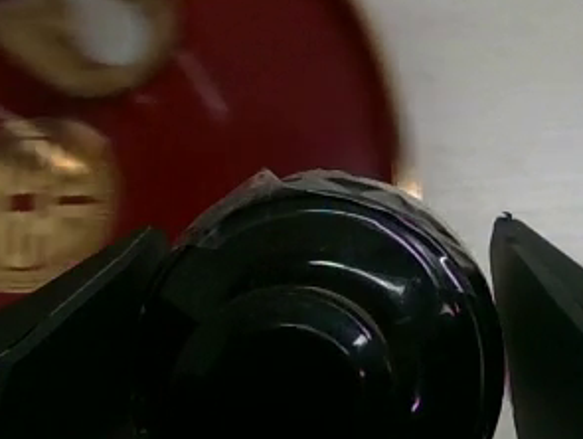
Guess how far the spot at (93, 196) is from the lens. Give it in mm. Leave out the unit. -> 310
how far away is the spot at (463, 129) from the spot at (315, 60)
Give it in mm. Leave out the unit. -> 64
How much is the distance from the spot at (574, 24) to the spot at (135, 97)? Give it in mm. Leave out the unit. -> 178
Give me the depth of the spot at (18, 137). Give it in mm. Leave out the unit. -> 320
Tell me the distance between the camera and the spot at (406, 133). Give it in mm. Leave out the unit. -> 298
